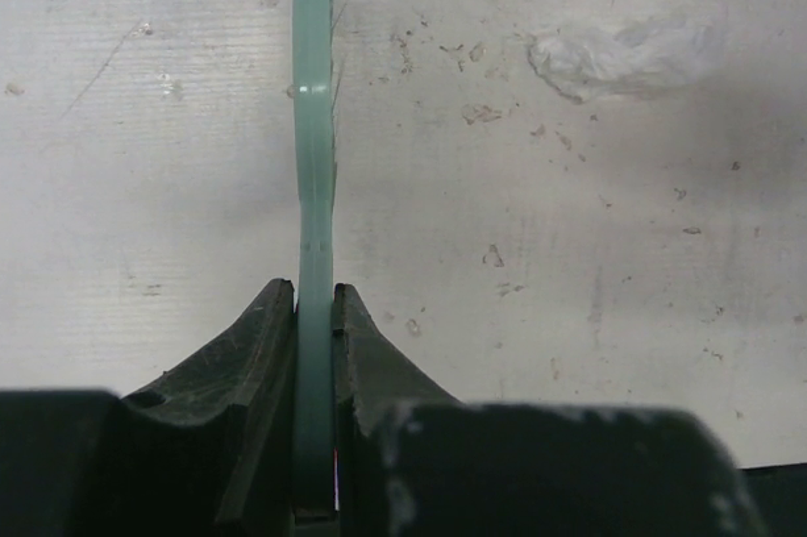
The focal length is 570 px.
Could you tell me whether the white scrap at x=622, y=53 would fit into a gap 7 cm wide? Answer in JSON. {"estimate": true}
depth of the white scrap at x=622, y=53
(in cm) Answer in JSON. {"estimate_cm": 31.0}
